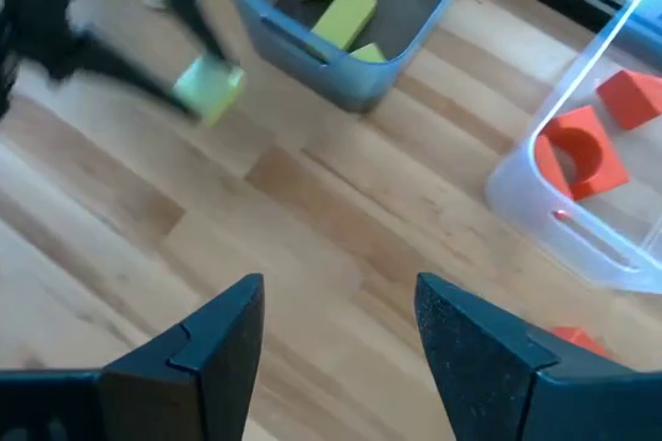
Which direction, right or left as seen in the image, should the orange-red block at (638,96) be nudged to get it closer to the light green block at (210,85)? Left.
Which direction, left or right as seen in the image, should the light green block at (210,85) be nudged to get it closer to the orange-red block at (638,96)? Right.
